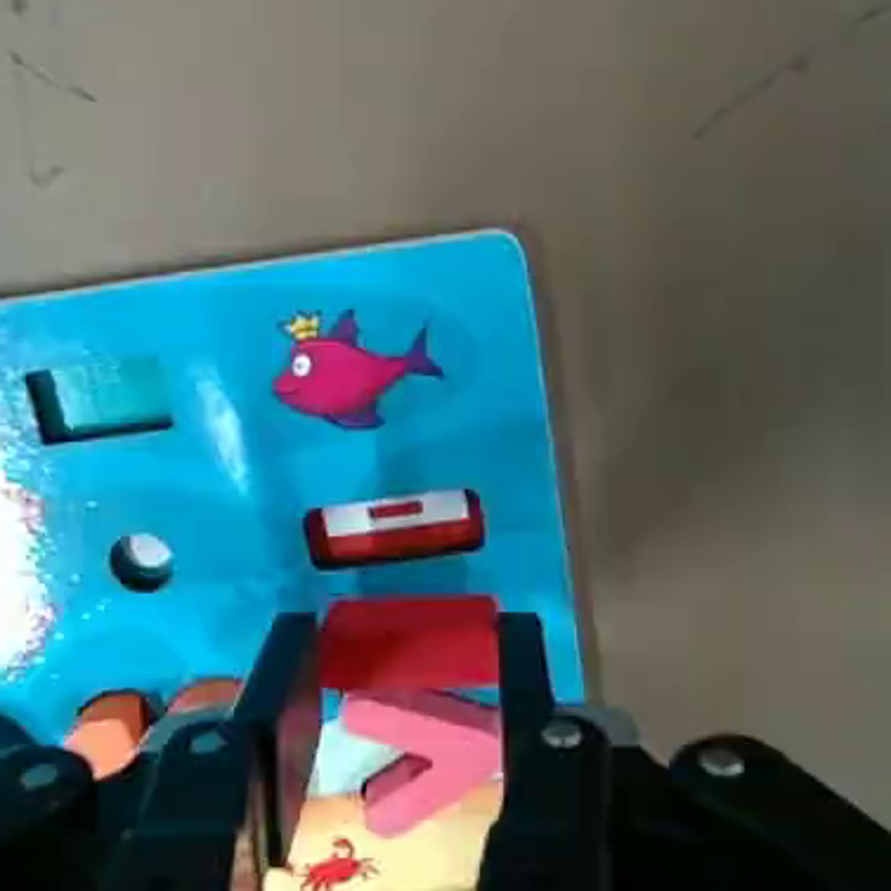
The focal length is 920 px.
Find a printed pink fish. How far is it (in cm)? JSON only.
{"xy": [348, 369], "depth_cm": 16.5}
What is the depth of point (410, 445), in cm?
16.9
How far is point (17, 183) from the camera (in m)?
0.161
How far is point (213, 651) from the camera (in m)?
0.179
